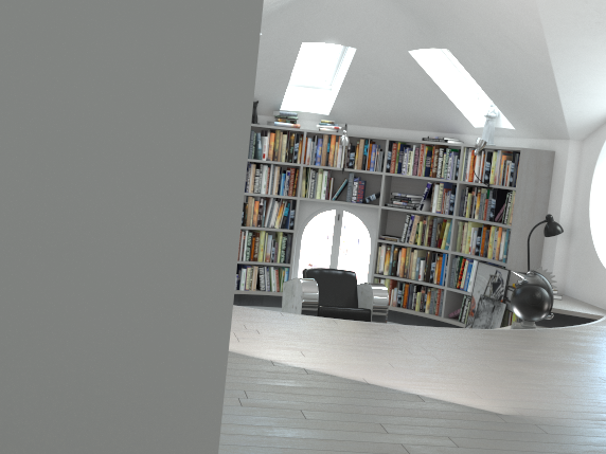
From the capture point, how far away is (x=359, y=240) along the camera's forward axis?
1427 inches

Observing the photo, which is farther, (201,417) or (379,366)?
(379,366)

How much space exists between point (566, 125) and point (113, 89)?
7091 mm

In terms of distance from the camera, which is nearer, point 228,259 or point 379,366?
point 228,259

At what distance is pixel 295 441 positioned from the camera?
3.62 m

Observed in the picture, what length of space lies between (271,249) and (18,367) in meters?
8.40

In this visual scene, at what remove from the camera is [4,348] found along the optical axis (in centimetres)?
229

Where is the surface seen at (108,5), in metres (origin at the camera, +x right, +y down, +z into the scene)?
(-0.47, -0.54, 2.26)

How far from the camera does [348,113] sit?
10.8 meters

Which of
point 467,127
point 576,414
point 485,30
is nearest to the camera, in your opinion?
point 576,414

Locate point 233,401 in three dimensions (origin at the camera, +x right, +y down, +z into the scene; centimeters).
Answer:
(-30, 76, 409)

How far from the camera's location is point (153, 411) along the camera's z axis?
2373mm

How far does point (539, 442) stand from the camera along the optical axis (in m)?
4.00

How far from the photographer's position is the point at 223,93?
7.63 feet

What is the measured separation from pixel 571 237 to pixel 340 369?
4.85 meters

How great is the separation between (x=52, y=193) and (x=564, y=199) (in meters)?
7.47

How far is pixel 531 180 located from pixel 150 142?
7.45m

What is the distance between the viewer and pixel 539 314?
7.61 meters

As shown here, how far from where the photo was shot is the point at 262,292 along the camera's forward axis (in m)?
10.7

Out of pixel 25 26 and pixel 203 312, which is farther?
pixel 203 312

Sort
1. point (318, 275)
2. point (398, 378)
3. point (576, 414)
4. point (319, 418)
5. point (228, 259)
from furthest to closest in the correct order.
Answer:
1. point (318, 275)
2. point (398, 378)
3. point (576, 414)
4. point (319, 418)
5. point (228, 259)

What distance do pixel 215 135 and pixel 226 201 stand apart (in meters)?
0.17

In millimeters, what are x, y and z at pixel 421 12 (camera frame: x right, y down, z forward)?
(1080, -1974, 8674)
